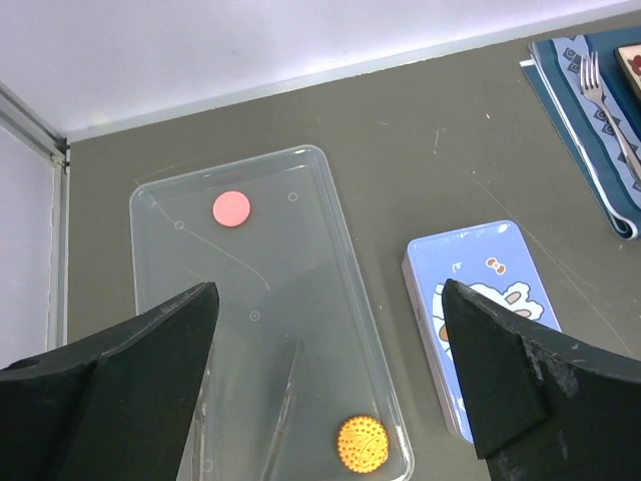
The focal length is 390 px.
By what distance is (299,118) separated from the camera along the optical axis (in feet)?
1.738

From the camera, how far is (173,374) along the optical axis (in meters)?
0.109

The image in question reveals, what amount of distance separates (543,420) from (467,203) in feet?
1.356

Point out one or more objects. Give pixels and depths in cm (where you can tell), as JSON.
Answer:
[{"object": "orange cookie", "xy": [362, 444], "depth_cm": 36.3}, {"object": "clear tray", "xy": [300, 251]}, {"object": "pink cookie", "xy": [231, 208], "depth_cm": 47.4}, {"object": "closed blue tin", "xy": [461, 256], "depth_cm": 38.7}]

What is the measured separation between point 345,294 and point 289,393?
0.385 feet

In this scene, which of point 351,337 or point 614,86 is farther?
point 614,86

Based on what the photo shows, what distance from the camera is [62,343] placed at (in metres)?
0.440

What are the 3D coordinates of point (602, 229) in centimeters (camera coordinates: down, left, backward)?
(-1.3, -31.5, -44.0)

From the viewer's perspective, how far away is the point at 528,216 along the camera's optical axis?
0.453m

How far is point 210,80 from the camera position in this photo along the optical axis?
53.9cm

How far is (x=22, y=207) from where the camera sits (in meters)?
0.472

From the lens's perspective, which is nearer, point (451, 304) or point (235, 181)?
point (451, 304)

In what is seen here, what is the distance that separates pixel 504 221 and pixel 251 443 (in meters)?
0.334

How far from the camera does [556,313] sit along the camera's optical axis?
409mm

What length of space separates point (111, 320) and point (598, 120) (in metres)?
0.639

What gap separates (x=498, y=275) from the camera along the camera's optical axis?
14.84 inches

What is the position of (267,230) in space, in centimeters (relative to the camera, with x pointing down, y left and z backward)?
(-1.2, 6.9, -46.6)

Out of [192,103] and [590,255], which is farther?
[192,103]
